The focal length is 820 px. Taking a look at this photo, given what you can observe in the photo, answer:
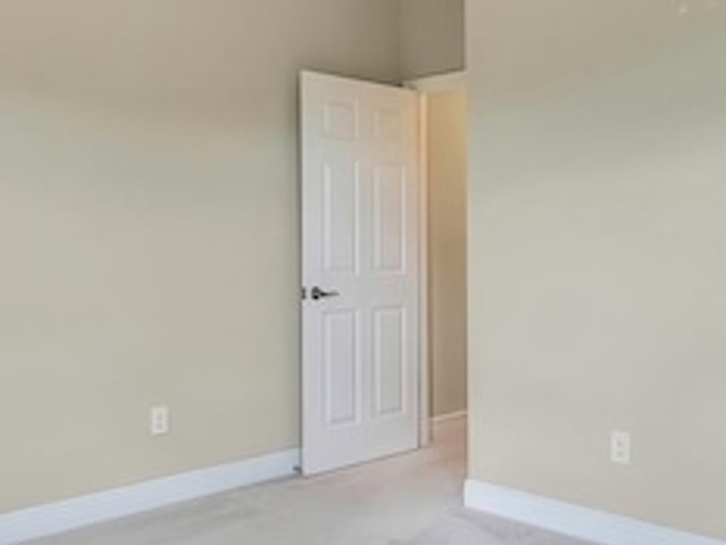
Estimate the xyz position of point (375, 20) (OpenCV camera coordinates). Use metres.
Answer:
(0.08, -1.45, 4.65)

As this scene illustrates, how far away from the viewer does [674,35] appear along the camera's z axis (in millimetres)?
2977

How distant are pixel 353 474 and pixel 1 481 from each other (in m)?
1.67

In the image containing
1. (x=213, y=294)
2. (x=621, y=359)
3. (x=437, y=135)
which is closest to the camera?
(x=621, y=359)

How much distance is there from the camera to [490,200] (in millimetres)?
3635

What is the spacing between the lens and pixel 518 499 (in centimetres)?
353

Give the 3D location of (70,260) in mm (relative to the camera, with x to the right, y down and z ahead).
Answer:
(-1227, -58, 3518)

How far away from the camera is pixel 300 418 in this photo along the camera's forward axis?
4.30 m

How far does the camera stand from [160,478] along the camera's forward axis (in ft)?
12.5

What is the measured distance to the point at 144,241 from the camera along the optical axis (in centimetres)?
375

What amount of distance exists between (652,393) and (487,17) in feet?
5.80

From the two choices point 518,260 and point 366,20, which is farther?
point 366,20

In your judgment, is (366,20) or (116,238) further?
(366,20)

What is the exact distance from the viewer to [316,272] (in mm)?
4271

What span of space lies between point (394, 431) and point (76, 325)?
1.90m

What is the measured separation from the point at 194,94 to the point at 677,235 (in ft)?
7.44

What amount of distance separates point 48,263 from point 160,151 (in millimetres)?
721

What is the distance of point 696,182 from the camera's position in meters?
2.93

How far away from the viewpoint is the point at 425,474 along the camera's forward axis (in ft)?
13.9

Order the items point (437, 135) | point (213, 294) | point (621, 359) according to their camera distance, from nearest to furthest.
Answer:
1. point (621, 359)
2. point (213, 294)
3. point (437, 135)

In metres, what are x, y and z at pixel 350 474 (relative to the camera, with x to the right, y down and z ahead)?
(-0.05, 1.03, 4.25)

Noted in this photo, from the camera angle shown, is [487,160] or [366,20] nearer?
[487,160]

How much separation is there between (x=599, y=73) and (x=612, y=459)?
153cm
